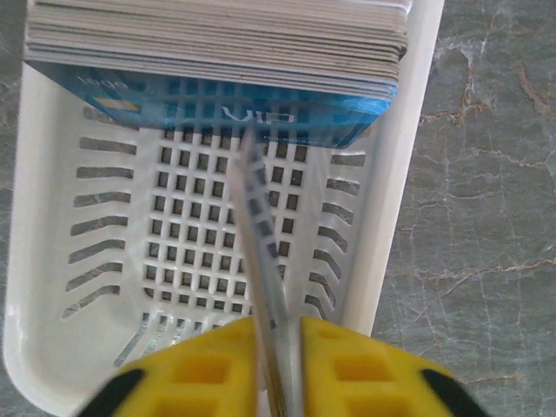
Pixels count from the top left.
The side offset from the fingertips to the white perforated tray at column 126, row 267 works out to 0.063 m left.
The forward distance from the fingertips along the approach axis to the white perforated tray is 0.044 m.
